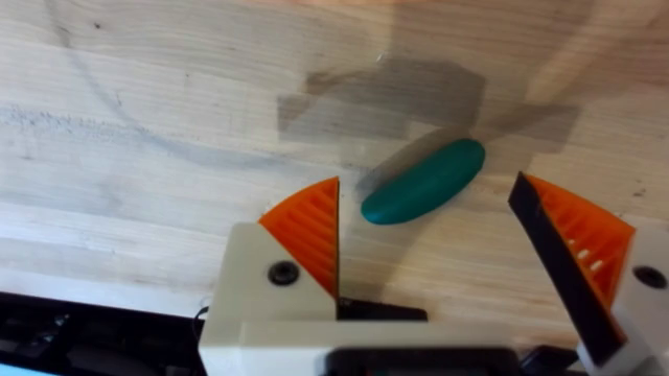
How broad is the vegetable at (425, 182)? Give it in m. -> Something like 0.032 m.
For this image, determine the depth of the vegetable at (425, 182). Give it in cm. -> 24.4 cm or so.
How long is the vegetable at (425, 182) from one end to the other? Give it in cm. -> I make the vegetable at (425, 182) about 8.6 cm.
